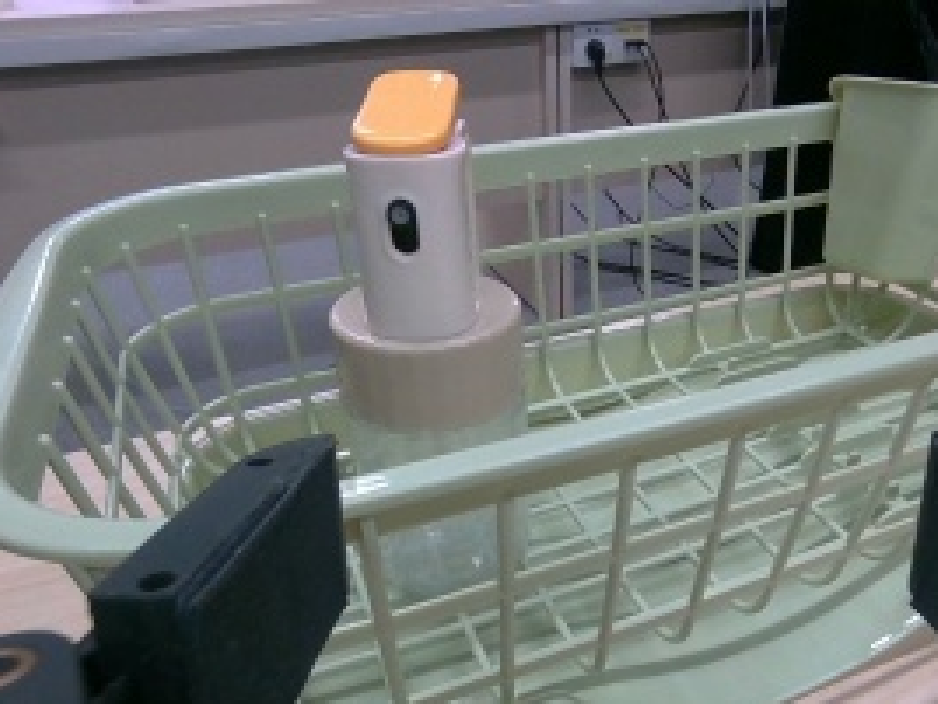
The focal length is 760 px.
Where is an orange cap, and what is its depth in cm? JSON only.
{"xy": [407, 113], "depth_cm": 20.2}
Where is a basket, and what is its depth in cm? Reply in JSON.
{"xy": [656, 337], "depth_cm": 41.5}
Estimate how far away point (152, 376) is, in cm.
165.5
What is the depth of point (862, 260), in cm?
39.4
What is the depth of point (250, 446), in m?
0.339
